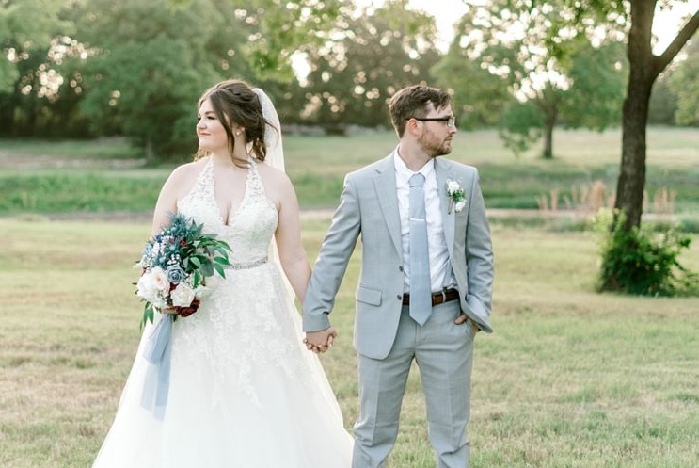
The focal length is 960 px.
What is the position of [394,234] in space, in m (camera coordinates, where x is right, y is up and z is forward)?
(0.21, -0.01, 4.58)

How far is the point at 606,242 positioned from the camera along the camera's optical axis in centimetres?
1492

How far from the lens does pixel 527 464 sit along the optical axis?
5.91m

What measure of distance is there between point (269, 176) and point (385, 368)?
1165 millimetres

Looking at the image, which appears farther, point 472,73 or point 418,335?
point 472,73

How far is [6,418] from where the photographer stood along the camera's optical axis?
6.84m

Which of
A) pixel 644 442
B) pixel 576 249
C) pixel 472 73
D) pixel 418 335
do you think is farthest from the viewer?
pixel 472 73

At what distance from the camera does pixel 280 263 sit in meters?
5.13

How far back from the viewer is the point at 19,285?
1431cm

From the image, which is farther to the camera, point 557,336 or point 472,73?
point 472,73

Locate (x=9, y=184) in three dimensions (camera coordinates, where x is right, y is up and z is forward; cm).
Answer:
(-1297, 191, 3616)

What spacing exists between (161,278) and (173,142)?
4956 centimetres

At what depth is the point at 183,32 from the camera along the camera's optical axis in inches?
1983

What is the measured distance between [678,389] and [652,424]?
3.95 ft

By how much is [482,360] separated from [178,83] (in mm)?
42242

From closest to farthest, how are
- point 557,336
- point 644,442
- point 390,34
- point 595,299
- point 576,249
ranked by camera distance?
point 644,442
point 557,336
point 595,299
point 576,249
point 390,34

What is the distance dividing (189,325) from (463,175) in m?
1.57

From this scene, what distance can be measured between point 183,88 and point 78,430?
43809mm

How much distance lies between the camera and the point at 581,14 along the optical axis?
50.0 feet

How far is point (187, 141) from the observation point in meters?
52.0

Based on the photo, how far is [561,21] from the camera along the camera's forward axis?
52.1 feet

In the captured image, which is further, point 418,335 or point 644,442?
point 644,442

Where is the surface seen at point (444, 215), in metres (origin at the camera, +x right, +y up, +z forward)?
(0.45, 0.09, 4.60)
